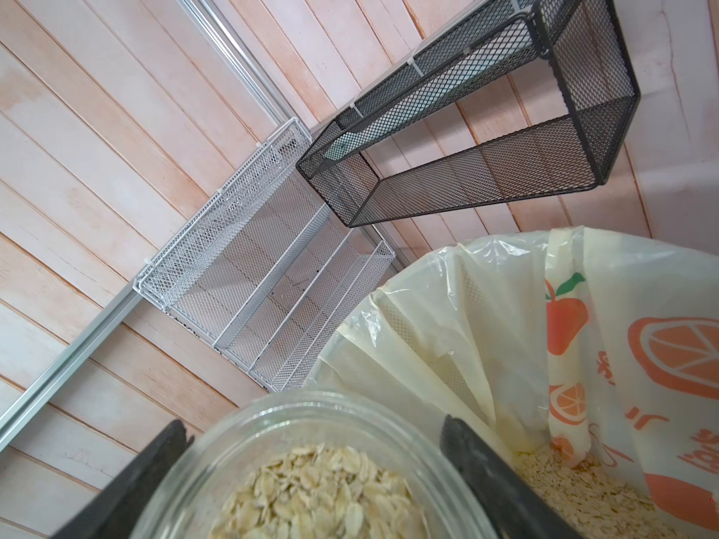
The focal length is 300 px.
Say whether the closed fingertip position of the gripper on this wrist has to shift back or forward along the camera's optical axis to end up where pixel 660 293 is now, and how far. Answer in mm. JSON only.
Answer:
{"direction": "forward", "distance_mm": 70}

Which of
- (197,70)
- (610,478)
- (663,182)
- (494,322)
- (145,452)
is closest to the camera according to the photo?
(145,452)

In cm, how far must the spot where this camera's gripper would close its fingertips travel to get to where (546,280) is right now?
18.4

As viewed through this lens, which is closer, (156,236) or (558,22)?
(558,22)

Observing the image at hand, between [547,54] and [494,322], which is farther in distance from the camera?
[494,322]

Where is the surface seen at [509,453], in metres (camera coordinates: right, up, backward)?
(0.147, -0.172, -0.328)

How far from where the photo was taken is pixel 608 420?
10.09 inches

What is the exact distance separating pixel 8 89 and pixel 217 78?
0.300m

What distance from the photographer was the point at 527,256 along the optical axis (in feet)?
0.753

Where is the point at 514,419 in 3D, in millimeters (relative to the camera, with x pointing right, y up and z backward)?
(144, -133, -310)

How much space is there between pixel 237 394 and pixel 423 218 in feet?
1.586

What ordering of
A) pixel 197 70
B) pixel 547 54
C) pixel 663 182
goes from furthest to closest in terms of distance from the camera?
pixel 197 70, pixel 663 182, pixel 547 54

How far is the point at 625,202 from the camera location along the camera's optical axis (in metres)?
0.412

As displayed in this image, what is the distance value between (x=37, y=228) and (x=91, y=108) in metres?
0.191

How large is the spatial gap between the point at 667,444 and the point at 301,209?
535mm

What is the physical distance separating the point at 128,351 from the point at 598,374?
58.1 centimetres

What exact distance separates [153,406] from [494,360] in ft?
1.698

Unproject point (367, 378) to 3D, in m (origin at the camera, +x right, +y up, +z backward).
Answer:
(0.005, -0.090, -0.271)

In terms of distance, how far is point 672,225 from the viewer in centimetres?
40.4

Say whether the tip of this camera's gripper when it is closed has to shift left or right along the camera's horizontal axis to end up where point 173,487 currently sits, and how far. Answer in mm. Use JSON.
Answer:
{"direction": "left", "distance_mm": 35}

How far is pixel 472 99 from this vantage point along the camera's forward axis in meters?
0.424

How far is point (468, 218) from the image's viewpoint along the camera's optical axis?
22.44 inches

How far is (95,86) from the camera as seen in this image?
16.36 inches

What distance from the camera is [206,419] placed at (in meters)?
0.512

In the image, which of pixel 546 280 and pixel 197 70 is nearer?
pixel 546 280

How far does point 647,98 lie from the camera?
0.332 m

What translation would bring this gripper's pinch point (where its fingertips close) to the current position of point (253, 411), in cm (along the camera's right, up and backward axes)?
(-2.0, 1.0, 0.7)
